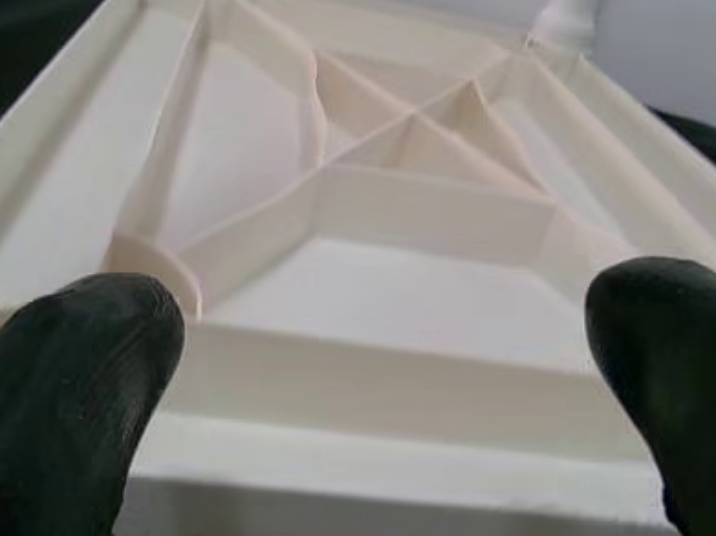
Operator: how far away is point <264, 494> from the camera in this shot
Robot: 15.6 cm.
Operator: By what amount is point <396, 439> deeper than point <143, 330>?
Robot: 11.5 cm.
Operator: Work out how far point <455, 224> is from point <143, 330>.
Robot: 21.3 cm.
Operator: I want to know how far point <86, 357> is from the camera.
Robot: 7.4 cm.
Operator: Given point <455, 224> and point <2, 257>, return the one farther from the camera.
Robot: Point <455, 224>.
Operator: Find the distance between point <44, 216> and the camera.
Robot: 25.3 cm.
